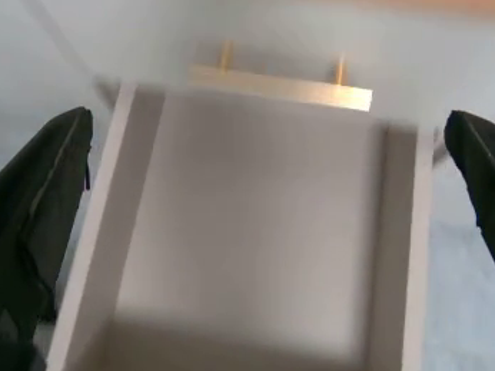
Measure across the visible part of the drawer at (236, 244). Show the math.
Actual size ≈ 35.6 cm
Edges: (83, 231), (425, 261)
Size in pixels = √((425 − 83)² + (261 − 231)²) = 343 px
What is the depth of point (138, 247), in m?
0.632
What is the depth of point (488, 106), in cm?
42.7
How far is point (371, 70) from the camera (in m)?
0.397
